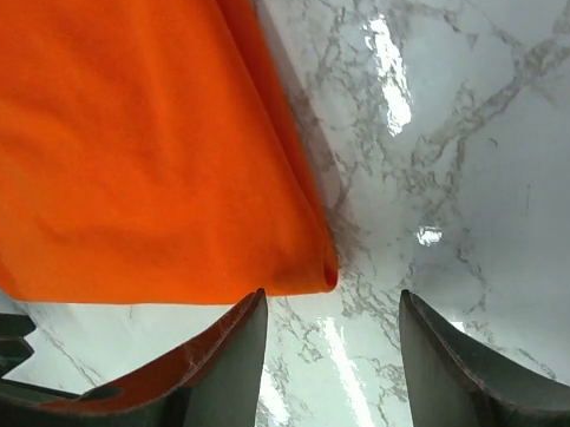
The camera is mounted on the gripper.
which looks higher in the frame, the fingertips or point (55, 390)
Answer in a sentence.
The fingertips are higher in the frame.
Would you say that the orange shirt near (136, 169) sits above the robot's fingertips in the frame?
Yes.
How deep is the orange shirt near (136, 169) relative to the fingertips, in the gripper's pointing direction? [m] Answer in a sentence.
The gripper's remaining advance to be level with the orange shirt near (136, 169) is 0.046 m.
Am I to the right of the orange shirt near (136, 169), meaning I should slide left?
Yes
